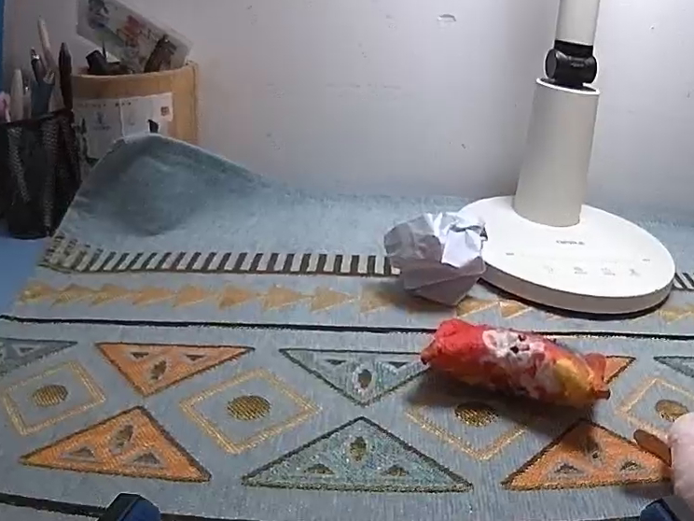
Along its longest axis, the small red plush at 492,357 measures 3 inches.
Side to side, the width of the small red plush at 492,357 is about 1 inch.
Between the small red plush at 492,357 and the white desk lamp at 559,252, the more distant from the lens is the white desk lamp.
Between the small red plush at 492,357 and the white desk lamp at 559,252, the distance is 6 inches.
